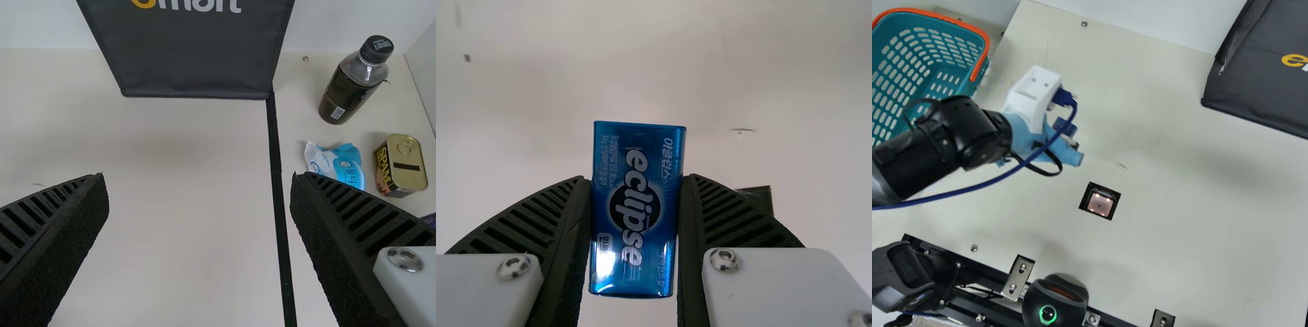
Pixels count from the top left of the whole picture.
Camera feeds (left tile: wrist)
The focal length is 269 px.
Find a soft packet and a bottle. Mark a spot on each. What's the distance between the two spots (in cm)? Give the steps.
Soft packet: pixel (334, 164), depth ≈ 43.3 cm
Bottle: pixel (351, 84), depth ≈ 43.4 cm
Offset in the image plane ≈ 13.3 cm
Depth offset = 43.4 − 43.3 = 0.1 cm
Straight-line distance = √(offset in the image plane² + depth offset²) = √(13.3² + 0.1²) = 13.3 cm
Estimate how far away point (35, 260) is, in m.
0.07
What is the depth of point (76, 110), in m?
0.53
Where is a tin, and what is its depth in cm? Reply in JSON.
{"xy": [402, 165], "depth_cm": 44.3}
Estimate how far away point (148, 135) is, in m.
0.51
